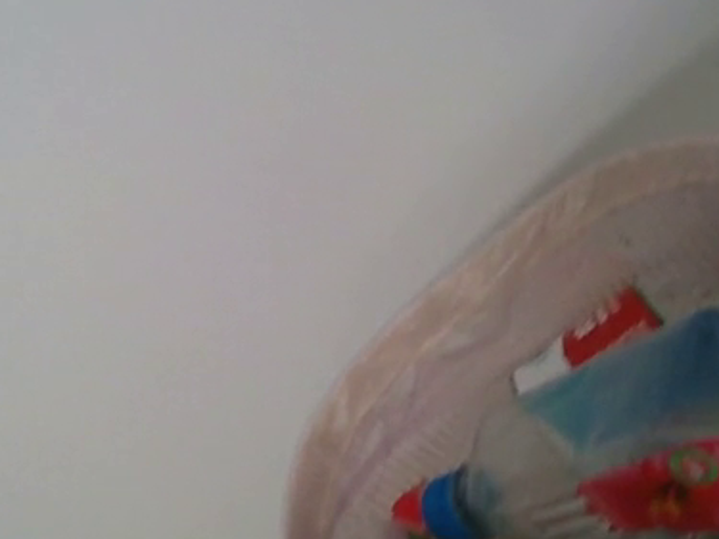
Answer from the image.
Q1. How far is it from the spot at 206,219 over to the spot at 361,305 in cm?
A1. Roughly 12.7 cm

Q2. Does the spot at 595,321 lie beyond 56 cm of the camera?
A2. No

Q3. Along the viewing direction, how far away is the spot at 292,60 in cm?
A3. Roughly 44.1 cm

